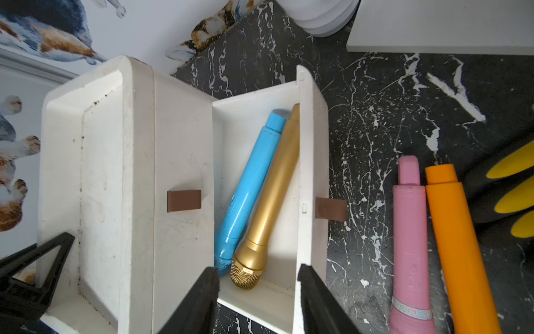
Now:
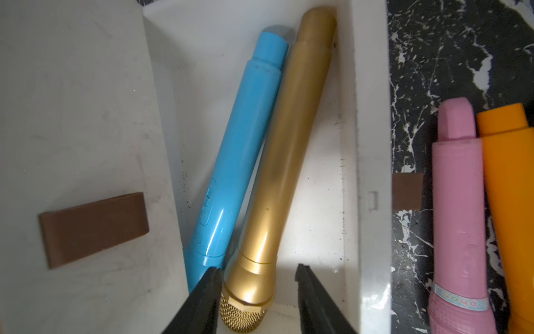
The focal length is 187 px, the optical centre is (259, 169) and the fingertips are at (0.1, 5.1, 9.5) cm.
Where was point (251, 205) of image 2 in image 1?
[256, 210]
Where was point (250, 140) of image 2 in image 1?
[259, 171]
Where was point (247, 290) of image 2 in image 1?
[248, 260]
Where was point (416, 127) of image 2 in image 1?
[385, 173]
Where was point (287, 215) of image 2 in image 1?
[277, 218]
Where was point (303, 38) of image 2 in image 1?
[291, 118]
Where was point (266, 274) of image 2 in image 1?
[260, 252]
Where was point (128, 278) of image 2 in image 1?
[189, 228]
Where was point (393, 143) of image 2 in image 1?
[369, 182]
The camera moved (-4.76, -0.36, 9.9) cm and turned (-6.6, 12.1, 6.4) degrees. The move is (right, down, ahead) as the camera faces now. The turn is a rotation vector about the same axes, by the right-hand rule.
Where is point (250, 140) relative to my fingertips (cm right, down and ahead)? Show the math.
Match in image 1: (259, 171)
Lens distortion: small
With the camera's turn undone = (259, 171) rotated by (6.6, -12.1, -6.4) degrees = (218, 151)
Disparity in x = 218 - 250 = -32 px
Pixels from centre = 218 - 259 = -41 px
Depth = (focal length · move right - pixels from centre · move ahead) / disparity = (187 · (-4.76) - (-41) · 9.9) / (-32) = (-890.12 - (-405.9)) / (-32) = -484.22 / (-32) = 15.1 cm
Right of the camera = (x - centre x) · depth / focal length = (250 - 259) · 15.1 / 187 = -0.7 cm
Down from the camera = (y - centre y) · depth / focal length = (140 - 169) · 15.1 / 187 = -2.3 cm
From the fingertips = (right, down, depth) - fingertips = (-0.7, -2.3, 15.1) - (0.1, 5.1, 9.5) = (-0.8, -7.4, 5.6) cm
Would the fingertips close on that exact spot? no
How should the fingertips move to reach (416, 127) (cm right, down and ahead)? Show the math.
Match in image 1: (385, 173)
Lens distortion: small
With the camera's turn undone = (385, 173) rotated by (6.6, -12.1, -6.4) degrees = (333, 141)
Disparity in x = 333 - 416 = -83 px
Pixels from centre = 333 - 259 = 74 px
Depth = (focal length · move right - pixels from centre · move ahead) / disparity = (187 · (-4.76) - 74 · 9.9) / (-83) = (-890.12 - 732.6) / (-83) = -1622.72 / (-83) = 19.6 cm
Right of the camera ≈ 16.5 cm
Down from the camera ≈ -4.1 cm
From the fingertips = (right, down, depth) - fingertips = (16.5, -4.1, 19.6) - (0.1, 5.1, 9.5) = (16.4, -9.2, 10.1) cm
Would the fingertips close on that exact spot? no
